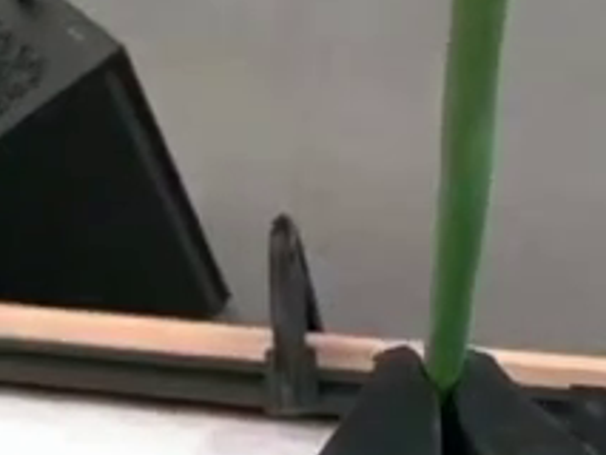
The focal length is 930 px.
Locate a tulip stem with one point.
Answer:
(487, 38)

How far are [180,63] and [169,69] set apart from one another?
26 mm

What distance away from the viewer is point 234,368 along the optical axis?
1.394ft

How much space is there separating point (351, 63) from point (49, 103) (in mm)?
936

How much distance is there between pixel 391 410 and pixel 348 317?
1.41 meters

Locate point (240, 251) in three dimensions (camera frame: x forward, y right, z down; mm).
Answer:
(1583, -104, 42)

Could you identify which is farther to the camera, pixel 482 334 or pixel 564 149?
pixel 564 149

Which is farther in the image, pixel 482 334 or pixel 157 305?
pixel 482 334

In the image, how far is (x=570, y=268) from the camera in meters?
1.49

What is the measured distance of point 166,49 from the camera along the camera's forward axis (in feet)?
6.18

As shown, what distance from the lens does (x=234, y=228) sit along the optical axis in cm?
161.2

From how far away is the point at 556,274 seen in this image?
58.79 inches

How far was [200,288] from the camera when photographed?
52.13 inches

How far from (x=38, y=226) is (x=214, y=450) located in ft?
2.20

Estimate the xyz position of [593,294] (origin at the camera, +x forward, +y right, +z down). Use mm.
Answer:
(1464, 471, 108)

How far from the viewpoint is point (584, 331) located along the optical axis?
1426 mm

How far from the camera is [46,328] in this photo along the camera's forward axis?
45.2 centimetres

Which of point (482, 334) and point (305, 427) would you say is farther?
point (482, 334)
